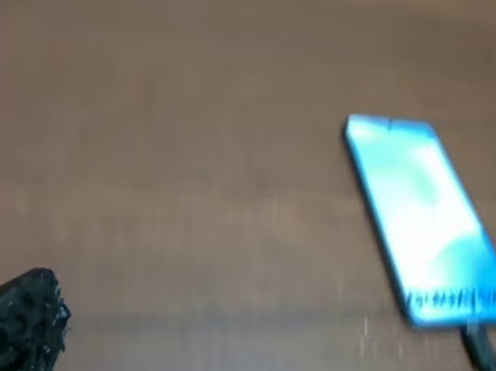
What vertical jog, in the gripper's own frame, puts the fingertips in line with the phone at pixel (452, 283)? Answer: Shift 5.1 inches down.
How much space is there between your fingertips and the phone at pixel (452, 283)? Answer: 8.1 inches in a straight line.
